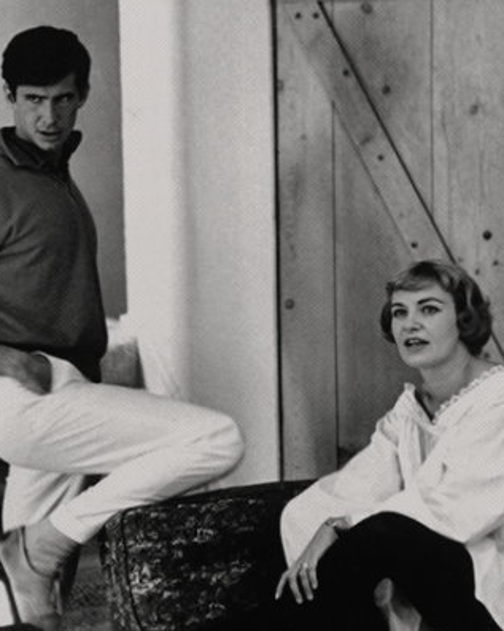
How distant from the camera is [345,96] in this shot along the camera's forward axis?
4.36 meters

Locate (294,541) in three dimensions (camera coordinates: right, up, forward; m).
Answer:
(0.09, -0.47, 3.42)

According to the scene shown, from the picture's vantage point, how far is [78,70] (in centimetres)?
398

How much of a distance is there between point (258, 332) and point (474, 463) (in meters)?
1.45

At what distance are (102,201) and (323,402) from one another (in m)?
2.11

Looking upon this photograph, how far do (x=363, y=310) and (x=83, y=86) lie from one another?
1.00 metres

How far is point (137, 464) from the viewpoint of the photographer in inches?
145

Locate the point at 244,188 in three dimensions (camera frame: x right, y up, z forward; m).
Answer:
(-0.02, 0.36, 4.67)

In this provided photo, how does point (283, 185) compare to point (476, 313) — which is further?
point (283, 185)

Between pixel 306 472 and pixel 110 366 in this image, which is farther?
pixel 110 366

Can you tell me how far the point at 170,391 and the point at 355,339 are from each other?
4.25 ft

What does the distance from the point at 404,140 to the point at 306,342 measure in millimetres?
597

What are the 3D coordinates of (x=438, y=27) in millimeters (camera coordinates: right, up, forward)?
(475, 736, 4277)

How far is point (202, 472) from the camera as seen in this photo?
12.1 feet

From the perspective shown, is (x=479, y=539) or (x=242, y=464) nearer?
(x=479, y=539)

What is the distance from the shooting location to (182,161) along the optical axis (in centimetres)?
533

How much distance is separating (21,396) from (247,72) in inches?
51.6

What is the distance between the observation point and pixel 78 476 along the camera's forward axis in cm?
402

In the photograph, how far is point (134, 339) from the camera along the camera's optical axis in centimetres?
613

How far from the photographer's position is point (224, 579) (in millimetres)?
3421

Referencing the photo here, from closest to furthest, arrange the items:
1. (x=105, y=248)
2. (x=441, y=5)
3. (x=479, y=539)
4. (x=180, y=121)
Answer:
1. (x=479, y=539)
2. (x=441, y=5)
3. (x=180, y=121)
4. (x=105, y=248)

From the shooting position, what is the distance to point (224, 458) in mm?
3722

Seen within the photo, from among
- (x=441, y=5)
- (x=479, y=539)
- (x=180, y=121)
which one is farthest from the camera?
(x=180, y=121)
